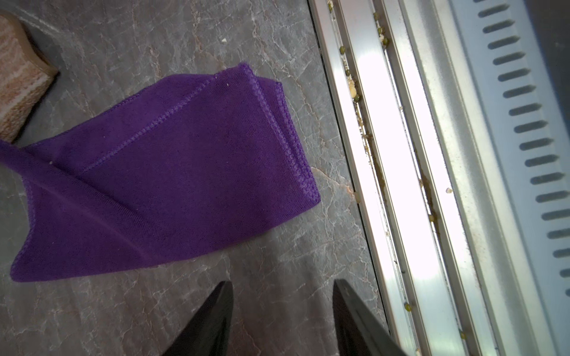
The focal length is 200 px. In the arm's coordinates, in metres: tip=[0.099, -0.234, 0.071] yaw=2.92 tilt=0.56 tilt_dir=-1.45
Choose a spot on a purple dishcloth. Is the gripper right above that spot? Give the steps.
Purple dishcloth: pixel (183, 172)
Spot straight below the gripper: (299, 249)
Error right in the picture ≈ -0.102 m
Error up in the picture ≈ 0.058 m
Picture right, in the arm's axes = (cos(yaw), sin(yaw)) = (cos(2.92), sin(2.92)) = (-0.976, 0.220)
Picture up, in the arm's axes = (-sin(yaw), cos(yaw)) = (-0.220, -0.976)
Move = error right × picture right + error up × picture up = -0.102 × (-0.976, 0.220) + 0.058 × (-0.220, -0.976) = (0.087, -0.079) m
New position = tip + move = (0.099, -0.234) + (0.087, -0.079) = (0.186, -0.313) m
Length of the move = √(0.087² + (-0.079)²) = 0.118 m
Lined up (within 0.02 m)? 0.118 ≥ 0.02, so no
